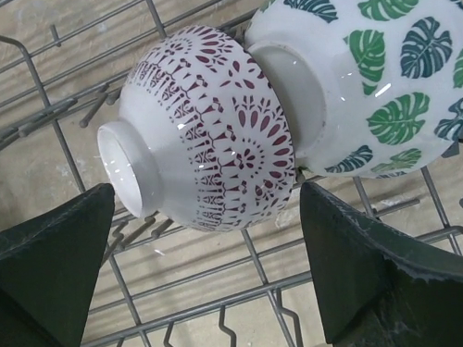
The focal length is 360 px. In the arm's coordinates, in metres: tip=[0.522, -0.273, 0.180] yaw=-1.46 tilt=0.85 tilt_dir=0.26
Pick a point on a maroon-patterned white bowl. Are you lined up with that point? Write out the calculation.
Maroon-patterned white bowl: pixel (197, 149)
Where the gripper would land, going straight down: (207, 189)
Error right in the picture ~ -0.002 m
Error up in the picture ~ 0.017 m
Picture right, in the arm's axes = (cos(yaw), sin(yaw)) = (cos(-1.46), sin(-1.46)) = (0.111, -0.994)
Picture up, in the arm's axes = (-sin(yaw), cos(yaw)) = (0.994, 0.111)
Move = error right * picture right + error up * picture up = -0.002 * (0.111, -0.994) + 0.017 * (0.994, 0.111) = (0.017, 0.004) m
Target = tip + move = (0.522, -0.273) + (0.017, 0.004) = (0.539, -0.269) m
Length of the move = sqrt(0.017**2 + 0.004**2) = 0.017 m
Lined up (within 0.02 m)? 0.017 < 0.02, so yes
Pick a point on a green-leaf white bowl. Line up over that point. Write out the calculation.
Green-leaf white bowl: pixel (364, 45)
Where the gripper would land, going straight down: (207, 189)
Error right in the picture ~ 0.062 m
Error up in the picture ~ 0.056 m
Picture right, in the arm's axes = (cos(yaw), sin(yaw)) = (cos(-1.46), sin(-1.46)) = (0.111, -0.994)
Picture up, in the arm's axes = (-sin(yaw), cos(yaw)) = (0.994, 0.111)
Move = error right * picture right + error up * picture up = 0.062 * (0.111, -0.994) + 0.056 * (0.994, 0.111) = (0.063, -0.055) m
Target = tip + move = (0.522, -0.273) + (0.063, -0.055) = (0.585, -0.328) m
Length of the move = sqrt(0.063**2 + (-0.055)**2) = 0.084 m
Lined up to begin with (within 0.02 m)? 0.084 >= 0.02, so no
